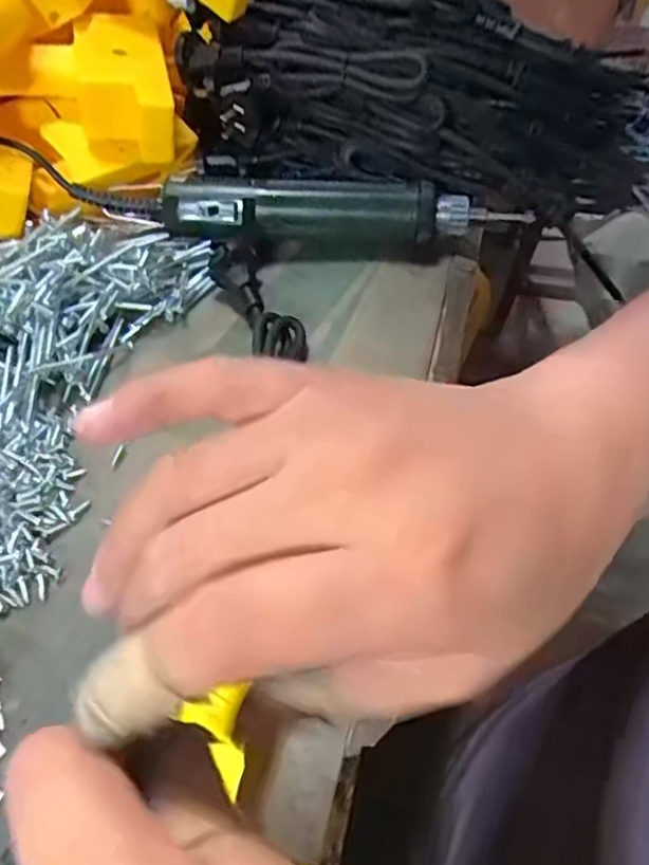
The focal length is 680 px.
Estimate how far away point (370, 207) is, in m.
0.464
